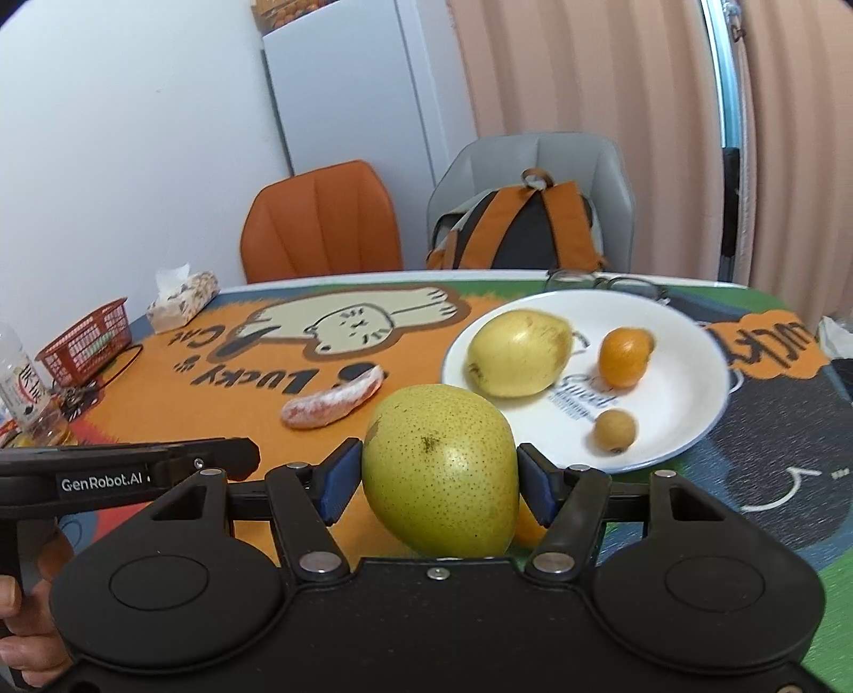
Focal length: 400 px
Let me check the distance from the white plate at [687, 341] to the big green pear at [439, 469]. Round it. Roughly 25 cm
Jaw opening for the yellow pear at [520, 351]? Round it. Roughly 7 cm
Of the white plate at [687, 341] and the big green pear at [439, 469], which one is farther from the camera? The white plate
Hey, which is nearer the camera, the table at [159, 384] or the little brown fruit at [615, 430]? The little brown fruit
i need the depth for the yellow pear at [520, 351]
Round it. Roughly 26 cm
